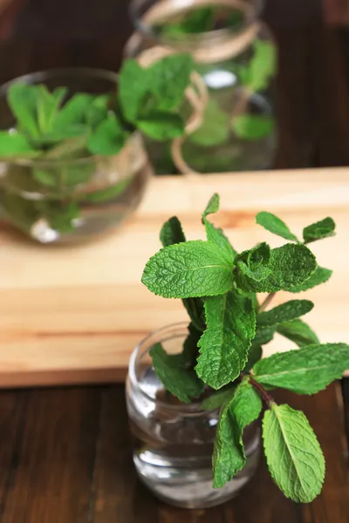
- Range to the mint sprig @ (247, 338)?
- ~49.2 centimeters
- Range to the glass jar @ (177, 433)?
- ~54.4 centimeters
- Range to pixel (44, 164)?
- ~65.3 centimeters
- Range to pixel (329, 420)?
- ~59.3 centimeters
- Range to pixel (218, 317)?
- ~50.0 centimeters
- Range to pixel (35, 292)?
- ~66.6 centimeters
